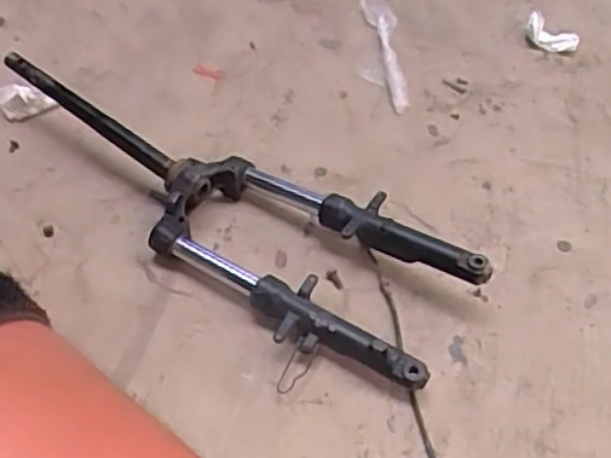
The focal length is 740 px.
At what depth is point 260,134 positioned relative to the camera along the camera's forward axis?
106.6cm

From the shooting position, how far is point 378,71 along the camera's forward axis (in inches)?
43.48

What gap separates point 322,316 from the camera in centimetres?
81.6

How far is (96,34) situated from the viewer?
1.164 m

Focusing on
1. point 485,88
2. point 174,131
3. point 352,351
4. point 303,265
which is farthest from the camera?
point 485,88

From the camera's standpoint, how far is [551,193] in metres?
1.009

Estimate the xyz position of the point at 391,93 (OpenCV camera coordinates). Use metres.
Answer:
(0.127, -0.200, 1.086)

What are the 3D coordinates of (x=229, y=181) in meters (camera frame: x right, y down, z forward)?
(-0.098, -0.060, 0.942)

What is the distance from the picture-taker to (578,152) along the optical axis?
3.504 ft

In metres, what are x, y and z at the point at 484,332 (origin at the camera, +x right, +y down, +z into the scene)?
(0.213, 0.124, 0.873)

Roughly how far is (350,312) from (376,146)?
0.287m

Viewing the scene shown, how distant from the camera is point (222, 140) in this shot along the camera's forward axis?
1.053 metres

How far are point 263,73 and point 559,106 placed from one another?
0.452 m

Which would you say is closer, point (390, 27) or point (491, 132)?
point (491, 132)

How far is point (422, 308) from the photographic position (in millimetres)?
885

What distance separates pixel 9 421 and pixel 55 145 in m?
0.965

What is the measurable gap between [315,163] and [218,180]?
16.2 centimetres

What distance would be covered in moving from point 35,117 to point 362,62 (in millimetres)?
491

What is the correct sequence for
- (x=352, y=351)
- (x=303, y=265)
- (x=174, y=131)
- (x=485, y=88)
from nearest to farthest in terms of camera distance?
(x=352, y=351) < (x=303, y=265) < (x=174, y=131) < (x=485, y=88)

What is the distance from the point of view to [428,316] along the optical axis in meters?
0.876

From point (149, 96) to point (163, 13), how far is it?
9.11 inches

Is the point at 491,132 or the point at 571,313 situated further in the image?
the point at 491,132
